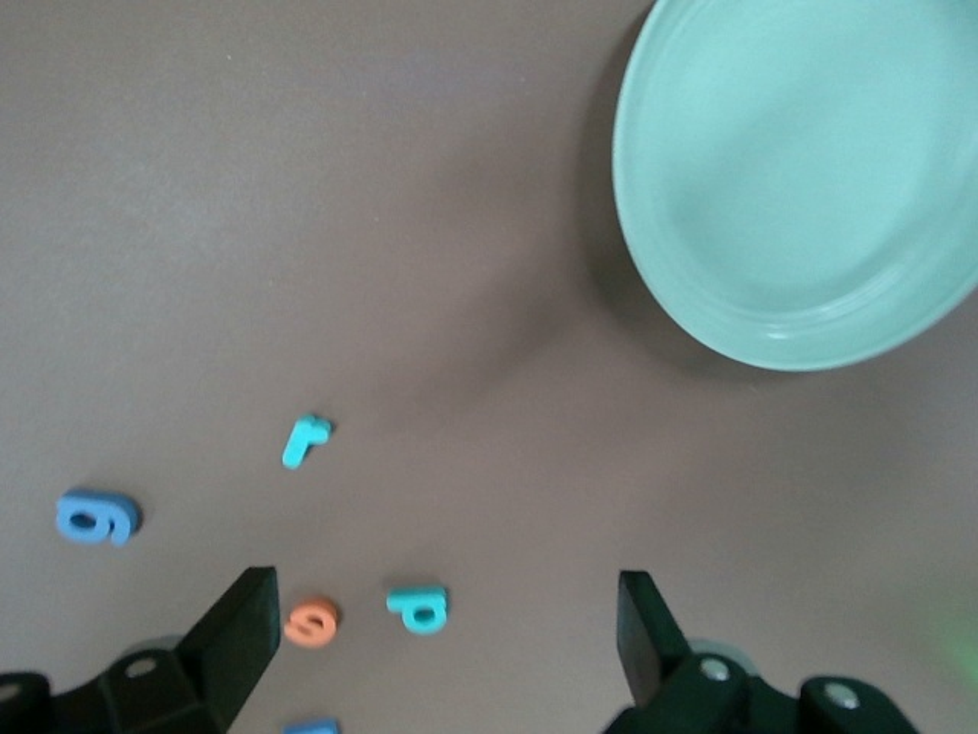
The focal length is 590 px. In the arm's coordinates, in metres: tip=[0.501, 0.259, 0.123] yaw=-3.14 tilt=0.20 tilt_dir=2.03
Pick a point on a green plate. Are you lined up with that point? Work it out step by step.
Green plate: pixel (812, 185)
Where the gripper would land: (443, 411)
Offset right in the image ≈ 0.173 m
Offset up in the image ≈ 0.106 m
Image right, in the arm's axes = (cos(yaw), sin(yaw)) = (cos(-3.14), sin(-3.14)) = (-1.000, -0.002)
Image up, in the arm's axes = (-sin(yaw), cos(yaw)) = (0.002, -1.000)
Move = offset right · image right + offset up · image up = 0.173 · (-1.000, -0.002) + 0.106 · (0.002, -1.000) = (-0.173, -0.106) m
New position = tip + move = (0.501, 0.259) + (-0.173, -0.106) = (0.328, 0.153) m
Length of the move = √((-0.173)² + (-0.106)²) = 0.203 m
Lined up (within 0.02 m)? 0.203 ≥ 0.02, so no
